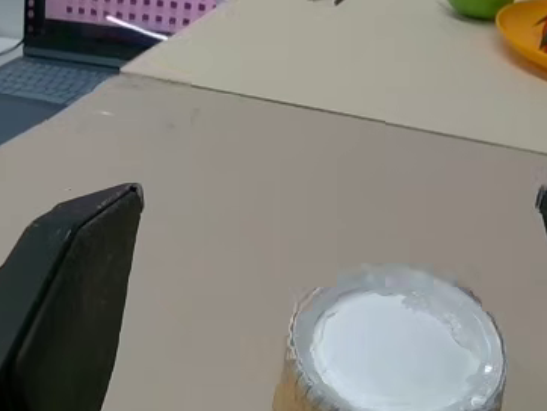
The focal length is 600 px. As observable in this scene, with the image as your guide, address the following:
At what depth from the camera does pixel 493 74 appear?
18.26 inches

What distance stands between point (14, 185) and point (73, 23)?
1.954 ft

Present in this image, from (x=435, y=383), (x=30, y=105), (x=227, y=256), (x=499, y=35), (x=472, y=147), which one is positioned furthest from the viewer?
(x=30, y=105)

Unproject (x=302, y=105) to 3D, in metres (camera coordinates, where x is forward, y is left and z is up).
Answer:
(0.418, -0.021, 0.072)

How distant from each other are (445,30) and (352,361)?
48.1 cm

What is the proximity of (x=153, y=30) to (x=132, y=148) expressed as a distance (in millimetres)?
498

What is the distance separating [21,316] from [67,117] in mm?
356

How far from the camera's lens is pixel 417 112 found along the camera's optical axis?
0.410m

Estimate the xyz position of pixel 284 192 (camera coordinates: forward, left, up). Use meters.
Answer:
(0.326, -0.006, 0.008)

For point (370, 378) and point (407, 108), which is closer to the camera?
point (370, 378)

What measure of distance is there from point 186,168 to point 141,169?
0.026 metres

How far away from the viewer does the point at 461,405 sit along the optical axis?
4.75 inches

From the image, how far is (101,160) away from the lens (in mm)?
352

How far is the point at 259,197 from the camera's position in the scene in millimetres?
323

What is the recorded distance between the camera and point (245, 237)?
0.957 feet

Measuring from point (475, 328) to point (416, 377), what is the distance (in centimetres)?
2.1

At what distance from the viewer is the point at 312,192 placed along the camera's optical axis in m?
0.326

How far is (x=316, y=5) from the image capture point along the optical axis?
0.606 metres

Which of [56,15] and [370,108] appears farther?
[56,15]

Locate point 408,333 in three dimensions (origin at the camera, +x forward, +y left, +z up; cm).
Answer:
(13.5, -3.0, -2.8)

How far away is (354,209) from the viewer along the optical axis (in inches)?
12.38

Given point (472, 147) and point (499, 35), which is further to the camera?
point (499, 35)

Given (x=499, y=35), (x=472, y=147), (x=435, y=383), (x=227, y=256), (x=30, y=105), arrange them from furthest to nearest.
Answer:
1. (x=30, y=105)
2. (x=499, y=35)
3. (x=472, y=147)
4. (x=227, y=256)
5. (x=435, y=383)
